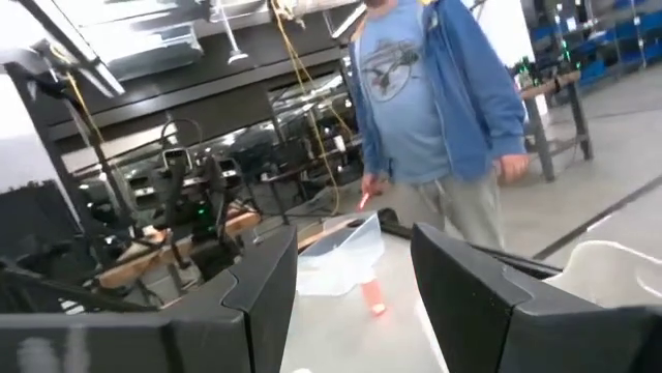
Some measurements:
I need to know: is pixel x=302, y=155 over 6.4 m from the camera? (yes/no)
=> no
Q: distance between pixel x=211, y=82 and pixel x=146, y=60? Give it in m.
=> 0.80 m
What's the distance to pixel x=146, y=60 from the camera position? Give it in m.
=> 3.86 m
Who's closer to the camera, pixel x=332, y=182 or pixel x=38, y=235?
=> pixel x=38, y=235
What distance is pixel x=252, y=219 from the camera at? Give it in m.
=> 1.70 m
Tell me: pixel x=175, y=255 or pixel x=211, y=82, which is nearer the camera?
=> pixel x=175, y=255
I want to know how far pixel x=38, y=235 is from pixel x=175, y=255. Give it in m.
=> 0.71 m
Measure the straight-line distance from pixel x=252, y=219 to pixel x=332, y=182. Give it in m.
=> 2.87 m
